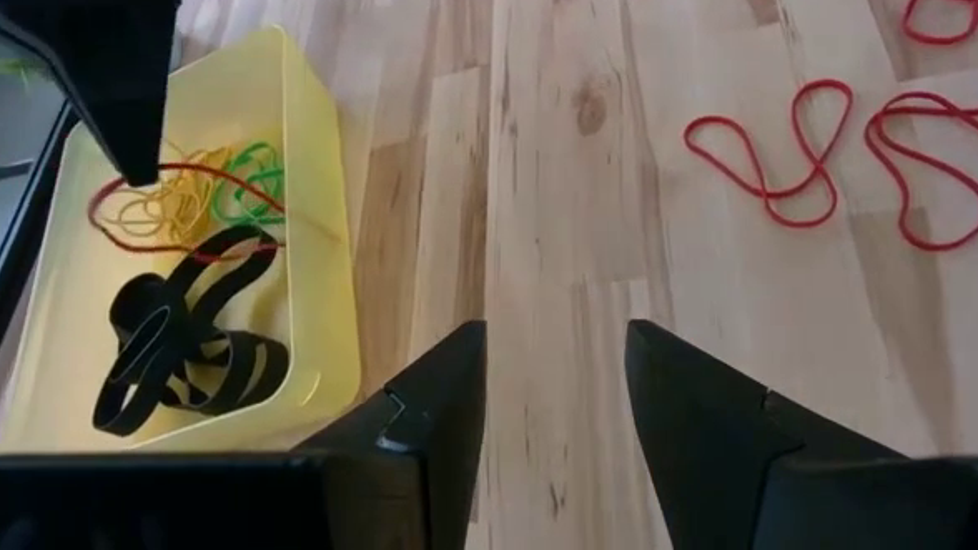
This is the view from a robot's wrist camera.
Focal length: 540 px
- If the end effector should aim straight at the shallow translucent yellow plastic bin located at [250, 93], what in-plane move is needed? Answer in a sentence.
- The gripper is lined up with the shallow translucent yellow plastic bin located at [250, 93] once it moves 0.206 metres to the left and 0.033 metres up.
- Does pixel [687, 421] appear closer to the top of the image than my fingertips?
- No.
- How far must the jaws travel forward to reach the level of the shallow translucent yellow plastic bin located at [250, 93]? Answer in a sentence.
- Measured along the approach axis, the fingertips are short of the shallow translucent yellow plastic bin located at [250, 93] by 0.309 metres.
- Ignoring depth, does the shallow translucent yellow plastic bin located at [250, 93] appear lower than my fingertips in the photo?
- No.
